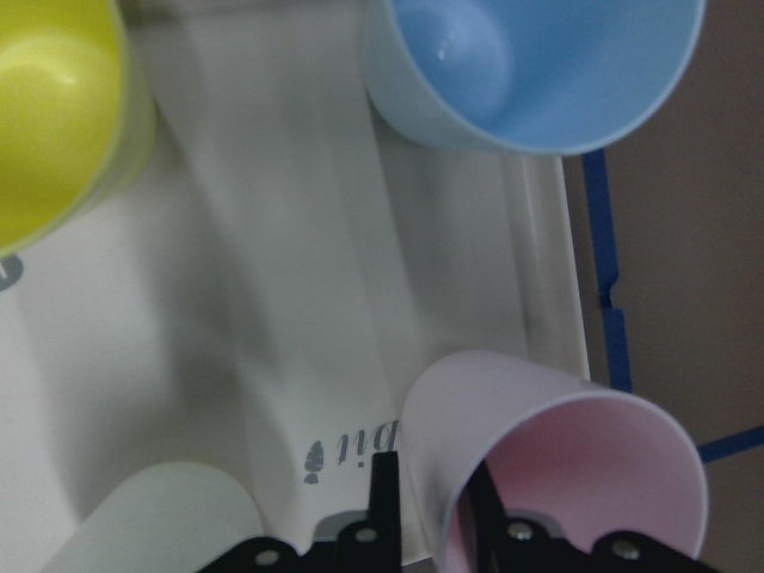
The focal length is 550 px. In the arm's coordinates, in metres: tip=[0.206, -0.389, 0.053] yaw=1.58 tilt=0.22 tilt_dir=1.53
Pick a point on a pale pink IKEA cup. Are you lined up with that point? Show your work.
Pale pink IKEA cup: at (585, 454)
Spot straight below the gripper: (428, 487)
Error right in the picture ≈ 0.057 m
Error up in the picture ≈ -0.002 m
Picture right, in the arm's axes = (cos(yaw), sin(yaw)) = (cos(1.58), sin(1.58)) = (-0.009, 1.000)
Picture up, in the arm's axes = (-sin(yaw), cos(yaw)) = (-1.000, -0.009)
Move = error right · picture right + error up · picture up = 0.057 · (-0.009, 1.000) + (-0.002) · (-1.000, -0.009) = (0.001, 0.057) m
New position = tip + move = (0.206, -0.389) + (0.001, 0.057) = (0.207, -0.332) m
Length of the move = √(0.001² + 0.057²) = 0.057 m
Lined up (within 0.02 m)? 0.057 ≥ 0.02, so no
